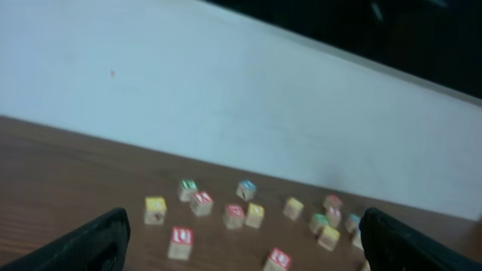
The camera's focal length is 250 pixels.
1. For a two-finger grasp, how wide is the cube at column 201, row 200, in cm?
4.1
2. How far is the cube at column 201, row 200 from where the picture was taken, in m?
0.455
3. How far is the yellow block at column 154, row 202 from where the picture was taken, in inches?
16.2
